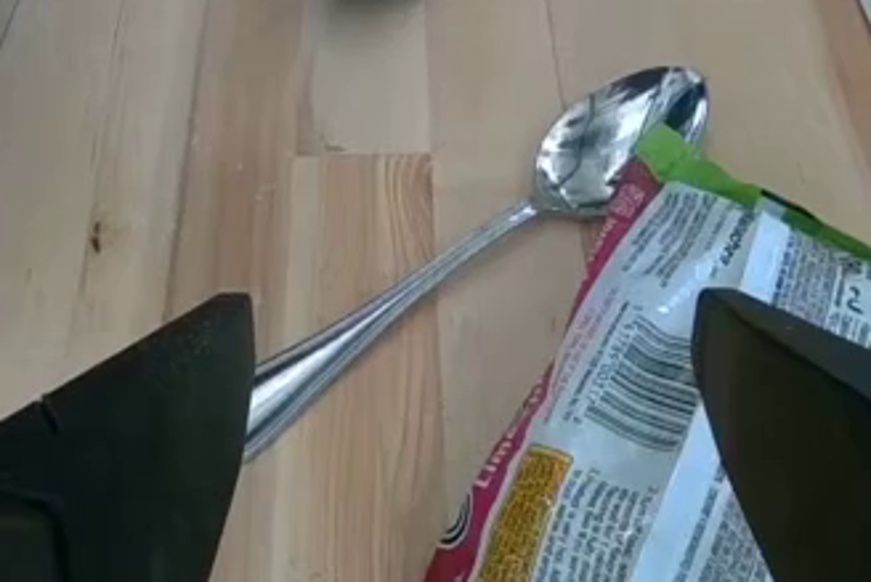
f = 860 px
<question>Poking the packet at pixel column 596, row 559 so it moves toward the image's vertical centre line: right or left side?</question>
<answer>Right</answer>
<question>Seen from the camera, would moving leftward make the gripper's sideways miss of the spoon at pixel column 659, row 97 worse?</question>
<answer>Yes</answer>
